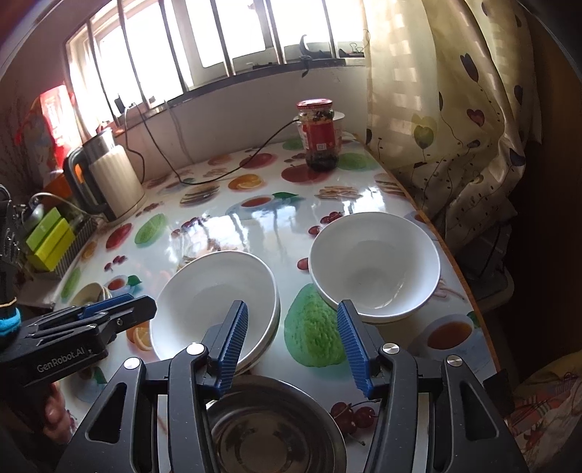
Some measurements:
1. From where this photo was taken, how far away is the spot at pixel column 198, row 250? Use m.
0.312
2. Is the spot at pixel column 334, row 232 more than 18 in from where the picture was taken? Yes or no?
No.
